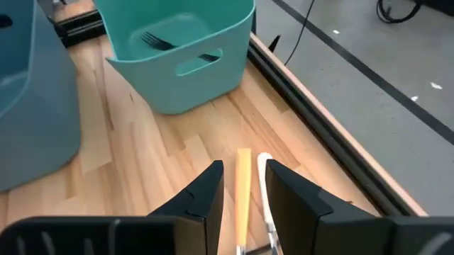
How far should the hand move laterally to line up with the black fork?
Left 14.6 centimetres

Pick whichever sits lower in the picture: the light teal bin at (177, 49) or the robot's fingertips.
The robot's fingertips

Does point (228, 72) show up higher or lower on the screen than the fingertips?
Higher

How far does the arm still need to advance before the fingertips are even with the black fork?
Around 36.6 centimetres

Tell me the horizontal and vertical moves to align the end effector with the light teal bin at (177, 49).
Left 5.9 centimetres and up 4.9 centimetres

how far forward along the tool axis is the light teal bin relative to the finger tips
Around 15.1 centimetres

